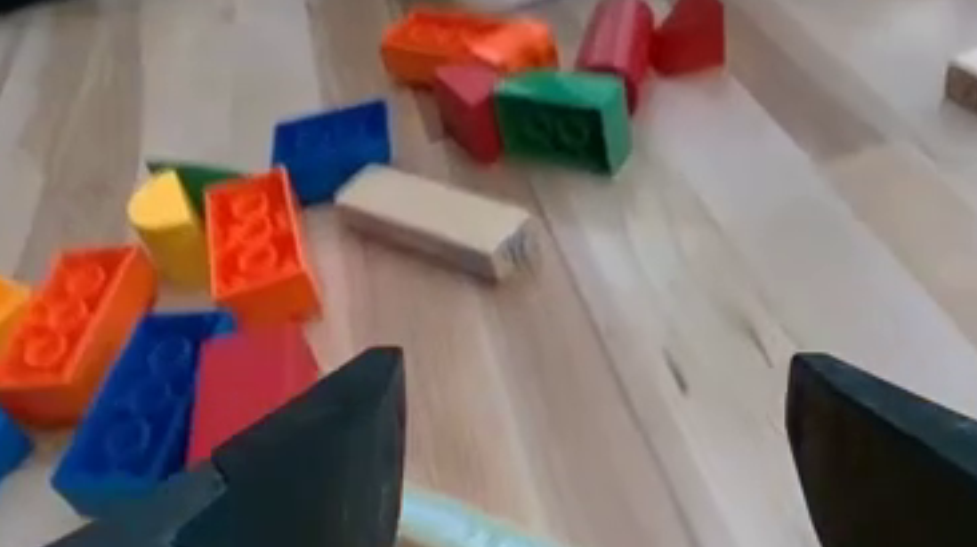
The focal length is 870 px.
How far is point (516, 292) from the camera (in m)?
0.294
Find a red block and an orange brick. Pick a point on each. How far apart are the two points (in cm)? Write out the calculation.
Red block: pixel (690, 33), depth ≈ 36.6 cm
Orange brick: pixel (92, 300), depth ≈ 29.8 cm
Difference across the image ≈ 24.4 cm
Depth difference = 36.6 - 29.8 = 6.8 cm
Total distance = √(difference across the image² + depth difference²) = √(24.4² + 6.8²) = 25.3 cm
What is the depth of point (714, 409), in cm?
24.5
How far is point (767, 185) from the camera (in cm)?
31.3
